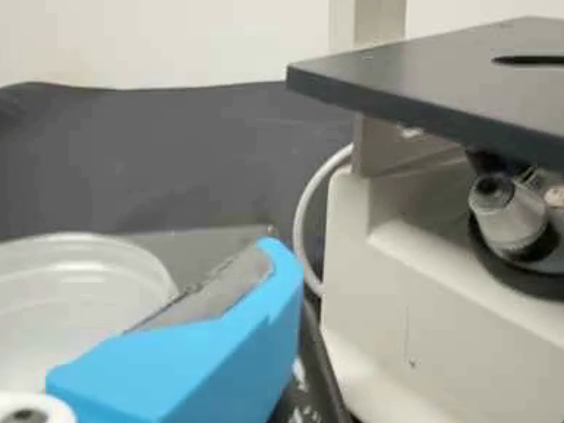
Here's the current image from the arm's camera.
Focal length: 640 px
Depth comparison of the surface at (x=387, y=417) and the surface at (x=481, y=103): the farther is the surface at (x=387, y=417).
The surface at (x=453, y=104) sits 20.9 centimeters from the camera.
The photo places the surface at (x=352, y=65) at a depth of 26.1 centimeters.
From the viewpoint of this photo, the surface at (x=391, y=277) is 29.2 centimeters away.
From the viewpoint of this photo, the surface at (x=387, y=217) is 31.1 centimeters away.
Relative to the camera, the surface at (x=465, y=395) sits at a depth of 26.7 centimeters.
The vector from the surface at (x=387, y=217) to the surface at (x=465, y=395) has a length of 8.8 centimeters.
